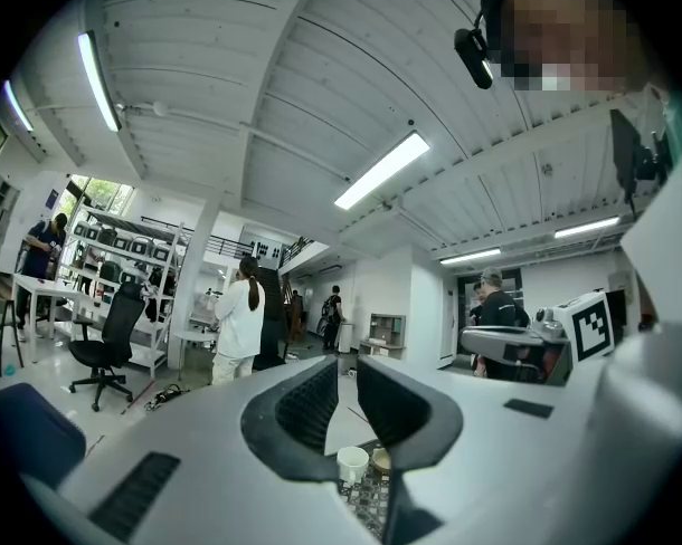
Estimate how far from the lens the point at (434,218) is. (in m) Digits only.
2.51
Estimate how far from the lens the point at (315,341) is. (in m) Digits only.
4.76
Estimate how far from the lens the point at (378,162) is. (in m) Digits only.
1.30
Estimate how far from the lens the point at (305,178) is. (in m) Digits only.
2.10
